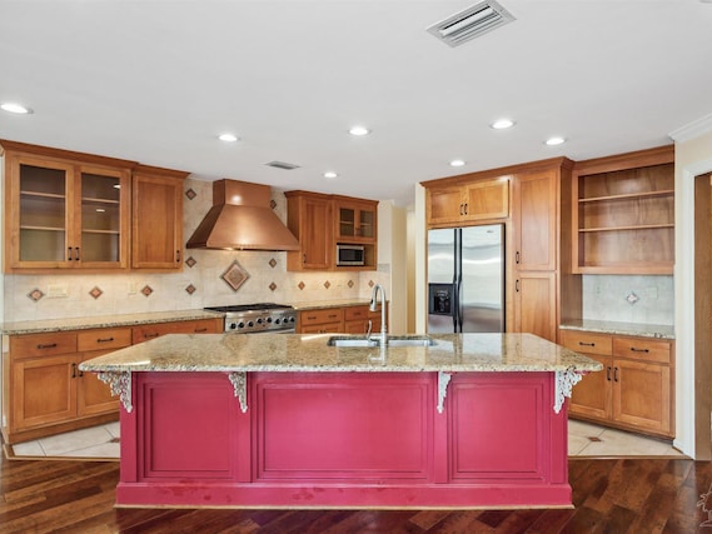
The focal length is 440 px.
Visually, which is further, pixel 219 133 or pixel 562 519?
pixel 219 133

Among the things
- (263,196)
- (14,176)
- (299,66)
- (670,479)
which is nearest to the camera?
(299,66)

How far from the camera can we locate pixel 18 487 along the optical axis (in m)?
2.76

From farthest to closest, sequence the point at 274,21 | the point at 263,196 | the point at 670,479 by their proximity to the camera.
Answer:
the point at 263,196, the point at 670,479, the point at 274,21

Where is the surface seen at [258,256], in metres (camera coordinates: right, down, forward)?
(-1.22, -0.13, 5.57)

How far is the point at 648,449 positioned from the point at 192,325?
3.99 meters

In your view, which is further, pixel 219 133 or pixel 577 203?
pixel 577 203

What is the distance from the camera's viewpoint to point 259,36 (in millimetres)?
1896

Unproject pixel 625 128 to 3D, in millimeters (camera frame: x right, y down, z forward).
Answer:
(1889, -975, 3060)

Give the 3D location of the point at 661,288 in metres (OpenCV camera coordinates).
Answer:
(2.71, 0.19, 3.86)

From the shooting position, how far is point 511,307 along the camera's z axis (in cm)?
421

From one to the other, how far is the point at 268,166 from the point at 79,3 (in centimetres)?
266

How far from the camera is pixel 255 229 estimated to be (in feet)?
16.3

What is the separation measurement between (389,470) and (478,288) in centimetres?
232

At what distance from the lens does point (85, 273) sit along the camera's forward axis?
409 centimetres

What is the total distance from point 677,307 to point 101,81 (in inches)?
160

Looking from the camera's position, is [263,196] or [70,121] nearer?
[70,121]

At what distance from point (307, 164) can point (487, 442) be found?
288 cm

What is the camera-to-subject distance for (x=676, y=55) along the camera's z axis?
2005mm

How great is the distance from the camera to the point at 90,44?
198cm

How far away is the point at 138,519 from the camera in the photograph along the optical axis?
2.39 m

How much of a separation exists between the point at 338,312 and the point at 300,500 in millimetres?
3247

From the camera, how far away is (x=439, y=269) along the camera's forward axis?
15.2ft
